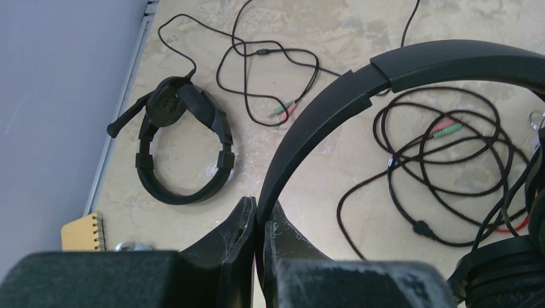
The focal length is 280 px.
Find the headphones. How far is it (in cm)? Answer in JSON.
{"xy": [177, 96], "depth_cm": 43.0}
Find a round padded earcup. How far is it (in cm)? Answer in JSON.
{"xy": [504, 294], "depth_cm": 12.5}
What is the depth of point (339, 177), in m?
0.377
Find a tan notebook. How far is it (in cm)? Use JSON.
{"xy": [82, 232], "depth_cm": 45.7}
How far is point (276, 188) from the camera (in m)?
0.097
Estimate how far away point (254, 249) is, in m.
0.094
